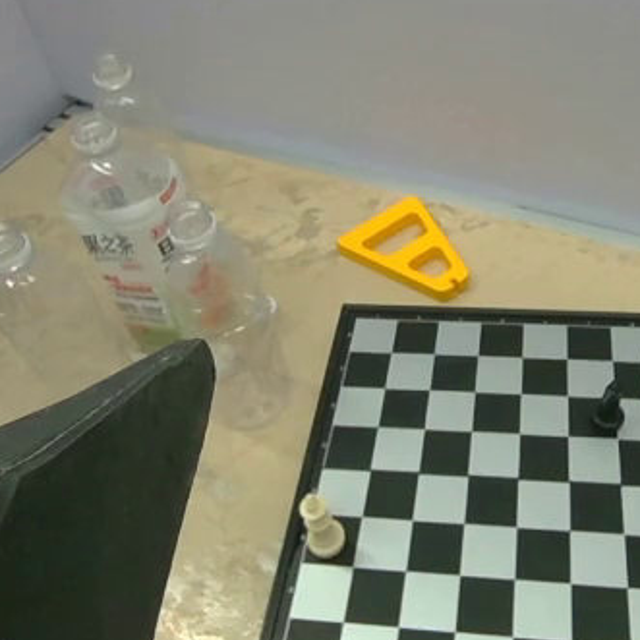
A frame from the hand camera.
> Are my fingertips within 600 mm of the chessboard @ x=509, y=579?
yes
